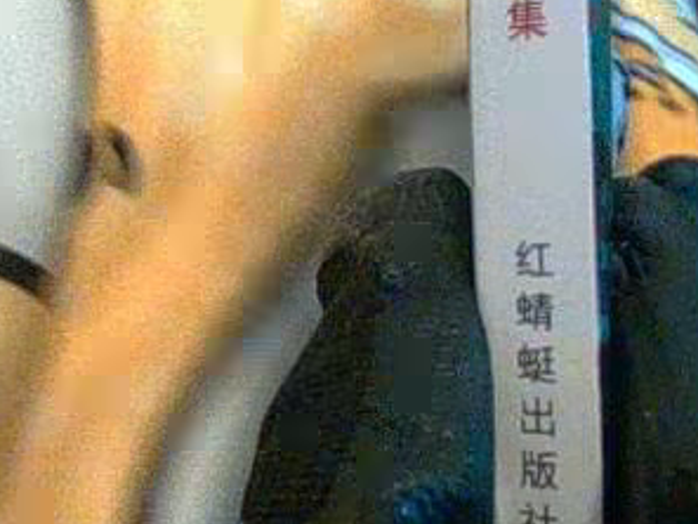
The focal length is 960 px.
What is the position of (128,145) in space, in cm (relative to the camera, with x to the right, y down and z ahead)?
(-4.7, -2.5, 20.8)

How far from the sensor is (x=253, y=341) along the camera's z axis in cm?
20.6

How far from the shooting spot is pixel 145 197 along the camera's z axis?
207 millimetres

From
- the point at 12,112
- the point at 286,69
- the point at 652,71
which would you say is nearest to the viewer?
the point at 12,112

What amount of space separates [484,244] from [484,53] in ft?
0.047

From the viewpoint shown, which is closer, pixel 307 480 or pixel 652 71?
pixel 307 480

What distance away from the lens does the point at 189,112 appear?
22.4cm

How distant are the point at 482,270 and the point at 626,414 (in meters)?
0.015

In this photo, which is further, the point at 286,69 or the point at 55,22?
the point at 286,69

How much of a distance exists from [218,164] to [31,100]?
5.1 cm

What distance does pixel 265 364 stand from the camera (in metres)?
0.204

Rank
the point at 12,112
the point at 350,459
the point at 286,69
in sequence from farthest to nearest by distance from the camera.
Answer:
the point at 286,69 → the point at 12,112 → the point at 350,459

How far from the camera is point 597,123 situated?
0.071 metres

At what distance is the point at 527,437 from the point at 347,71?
8.44 inches

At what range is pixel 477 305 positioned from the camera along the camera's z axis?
7.2cm

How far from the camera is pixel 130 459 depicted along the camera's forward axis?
0.177 meters

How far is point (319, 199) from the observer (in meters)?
0.242

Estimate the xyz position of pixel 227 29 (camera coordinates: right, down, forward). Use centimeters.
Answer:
(-3.1, -6.0, 24.6)

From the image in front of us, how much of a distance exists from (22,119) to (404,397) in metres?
0.137

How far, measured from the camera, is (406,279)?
7.3 cm

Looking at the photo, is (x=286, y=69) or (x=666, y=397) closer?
(x=666, y=397)

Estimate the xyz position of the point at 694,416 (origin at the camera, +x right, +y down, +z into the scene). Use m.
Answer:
(0.023, 0.010, 0.063)
